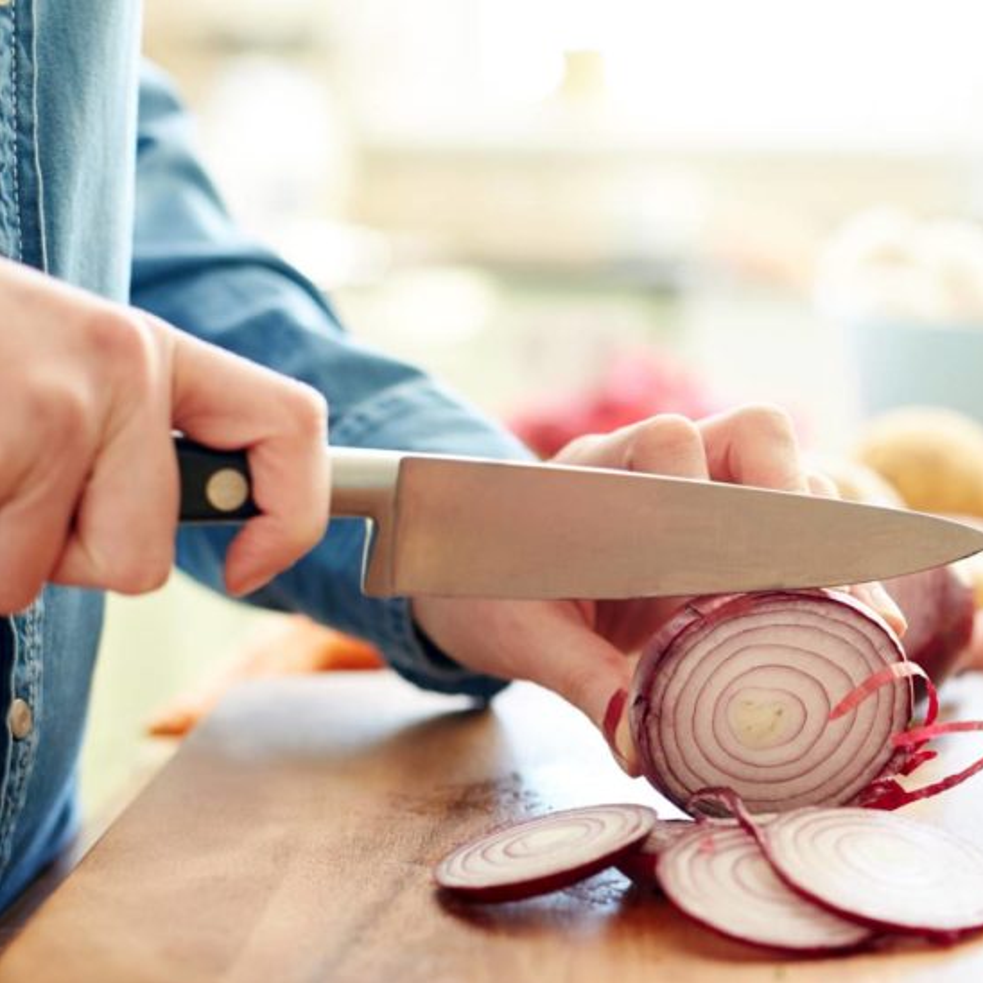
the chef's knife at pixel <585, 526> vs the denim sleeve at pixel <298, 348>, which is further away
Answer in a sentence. It would be the denim sleeve.
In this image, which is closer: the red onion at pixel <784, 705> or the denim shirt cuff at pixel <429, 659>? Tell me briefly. The red onion.
